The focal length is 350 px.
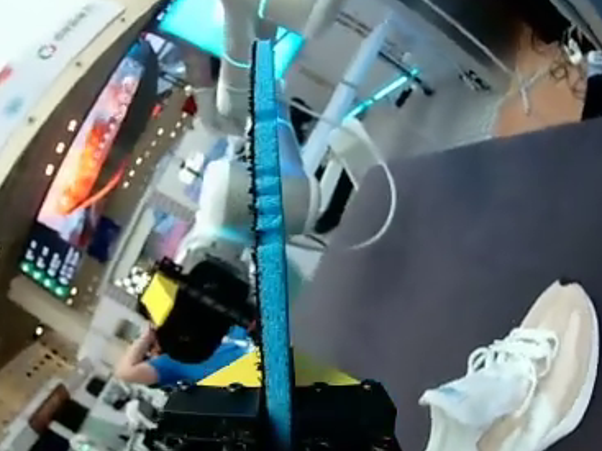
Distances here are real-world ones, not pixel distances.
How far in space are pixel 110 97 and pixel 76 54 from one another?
1198 mm

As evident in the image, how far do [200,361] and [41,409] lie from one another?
755.5 cm

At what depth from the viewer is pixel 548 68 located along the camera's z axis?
1.48 m

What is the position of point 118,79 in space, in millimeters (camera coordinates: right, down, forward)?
(-3491, -2827, 5623)

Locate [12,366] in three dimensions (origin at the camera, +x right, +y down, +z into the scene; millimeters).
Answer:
(-6442, 3291, 5331)

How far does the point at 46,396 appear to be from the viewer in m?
5.16

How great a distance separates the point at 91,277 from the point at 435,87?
6895mm

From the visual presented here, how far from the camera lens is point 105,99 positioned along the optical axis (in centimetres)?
562.8

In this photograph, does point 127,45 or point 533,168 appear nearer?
point 533,168

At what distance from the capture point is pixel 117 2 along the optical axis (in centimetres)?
470.7

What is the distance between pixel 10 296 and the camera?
5.49m

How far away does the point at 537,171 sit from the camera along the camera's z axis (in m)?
0.44

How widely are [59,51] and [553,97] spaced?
677.3cm

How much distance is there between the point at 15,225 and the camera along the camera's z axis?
503.2cm

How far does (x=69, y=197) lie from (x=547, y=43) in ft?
24.29

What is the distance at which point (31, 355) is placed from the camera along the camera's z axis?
18.994ft

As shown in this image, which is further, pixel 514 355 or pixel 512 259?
pixel 512 259

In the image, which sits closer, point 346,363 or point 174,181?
point 346,363

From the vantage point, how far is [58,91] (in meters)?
4.57

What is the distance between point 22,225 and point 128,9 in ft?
15.28

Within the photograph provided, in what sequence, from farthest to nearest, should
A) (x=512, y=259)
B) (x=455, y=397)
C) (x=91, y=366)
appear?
(x=91, y=366) → (x=512, y=259) → (x=455, y=397)

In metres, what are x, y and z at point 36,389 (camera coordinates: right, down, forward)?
(-5.609, 3.630, 5.254)

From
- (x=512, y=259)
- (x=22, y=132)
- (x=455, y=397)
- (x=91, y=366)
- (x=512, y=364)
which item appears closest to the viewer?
(x=455, y=397)
